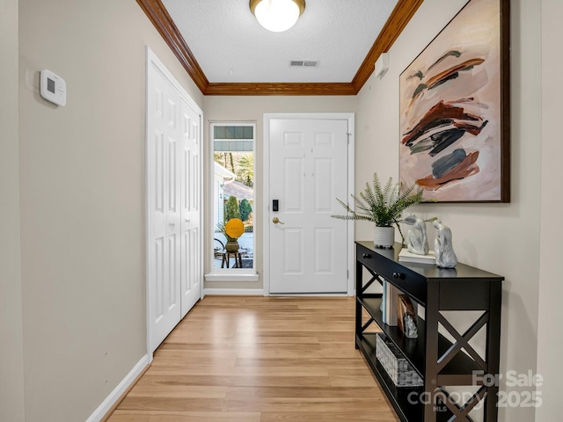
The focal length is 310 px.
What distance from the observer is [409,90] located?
205 cm

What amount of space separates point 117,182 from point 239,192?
98.6 inches

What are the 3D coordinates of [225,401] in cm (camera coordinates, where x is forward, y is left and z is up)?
(174, 32, -108)

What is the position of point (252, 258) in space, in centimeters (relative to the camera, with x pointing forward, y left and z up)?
(405, 38, -62)

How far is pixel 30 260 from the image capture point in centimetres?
112

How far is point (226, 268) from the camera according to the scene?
4.04m

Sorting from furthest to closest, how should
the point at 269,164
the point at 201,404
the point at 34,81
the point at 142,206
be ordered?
1. the point at 269,164
2. the point at 142,206
3. the point at 201,404
4. the point at 34,81

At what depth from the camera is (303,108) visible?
361 cm

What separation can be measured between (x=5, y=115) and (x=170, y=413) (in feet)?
5.25

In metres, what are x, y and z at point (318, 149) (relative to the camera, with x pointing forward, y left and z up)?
(3.62, -0.43, 0.72)

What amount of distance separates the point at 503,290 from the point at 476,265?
189 millimetres

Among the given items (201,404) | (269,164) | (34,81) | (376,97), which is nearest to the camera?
(34,81)

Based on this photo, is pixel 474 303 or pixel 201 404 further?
pixel 201 404

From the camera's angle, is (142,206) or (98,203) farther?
(142,206)

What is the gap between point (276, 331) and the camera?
2662 mm

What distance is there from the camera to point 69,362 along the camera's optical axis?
52.5 inches

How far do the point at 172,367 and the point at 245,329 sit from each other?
0.76 m

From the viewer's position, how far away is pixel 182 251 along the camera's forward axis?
287 centimetres

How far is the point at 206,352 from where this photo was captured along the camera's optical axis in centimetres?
228

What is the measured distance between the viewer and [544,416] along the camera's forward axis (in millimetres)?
896

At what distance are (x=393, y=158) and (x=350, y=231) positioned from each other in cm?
138

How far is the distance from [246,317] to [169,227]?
1.17m

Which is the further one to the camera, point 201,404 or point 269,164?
point 269,164
